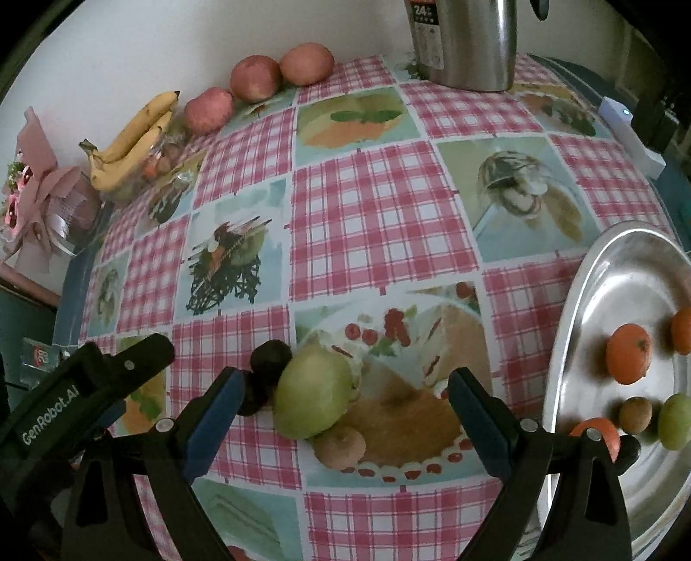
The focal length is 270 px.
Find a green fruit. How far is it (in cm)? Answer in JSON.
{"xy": [315, 384], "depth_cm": 11.8}
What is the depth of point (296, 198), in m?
0.20
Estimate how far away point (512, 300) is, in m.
0.13
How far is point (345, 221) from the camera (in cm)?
18.1
